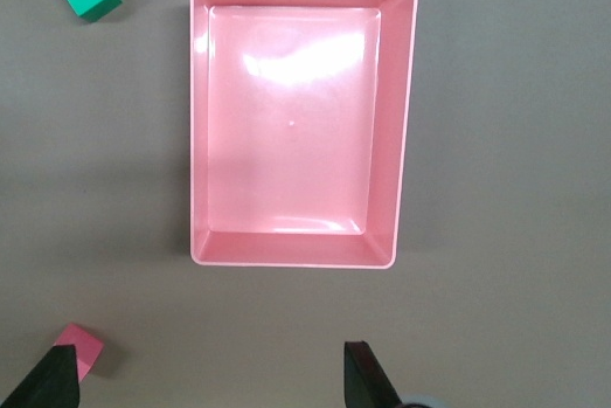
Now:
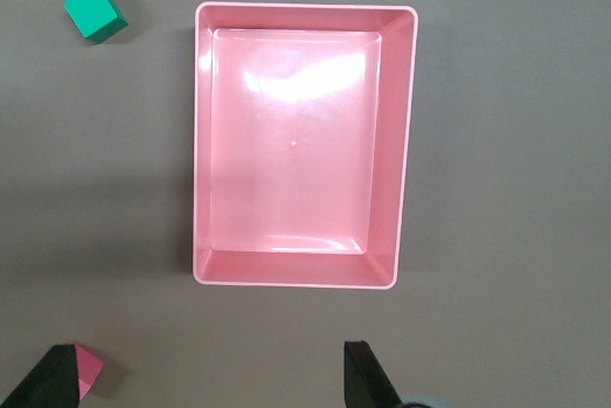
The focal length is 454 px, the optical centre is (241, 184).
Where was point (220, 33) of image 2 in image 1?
[216, 10]
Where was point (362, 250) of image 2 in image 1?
[361, 231]
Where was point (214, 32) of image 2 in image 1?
[210, 9]
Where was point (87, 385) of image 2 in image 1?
[87, 365]
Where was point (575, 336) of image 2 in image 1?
[573, 315]
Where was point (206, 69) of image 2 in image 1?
[202, 50]
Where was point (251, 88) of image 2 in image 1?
[249, 67]
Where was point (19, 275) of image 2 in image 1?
[17, 258]
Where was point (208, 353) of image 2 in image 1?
[207, 334]
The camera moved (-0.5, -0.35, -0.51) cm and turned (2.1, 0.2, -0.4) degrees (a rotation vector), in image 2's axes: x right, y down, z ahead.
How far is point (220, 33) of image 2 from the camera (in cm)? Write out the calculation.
In image 1: (216, 10)
Lens distortion: small
With the camera's turn undone = (216, 10) rotated by (-2.1, -0.2, 0.4) degrees = (216, 29)
Parallax in x = 216 - 220 = -4 px, too small to triangulate
Depth by eye ≈ 58.5 cm
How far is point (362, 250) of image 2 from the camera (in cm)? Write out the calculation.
In image 1: (361, 231)
Lens distortion: small
With the camera's turn undone = (361, 231) rotated by (-2.1, -0.2, 0.4) degrees = (359, 249)
Parallax in x = 359 - 362 = -3 px, too small to triangulate
Depth by eye ≈ 63.0 cm
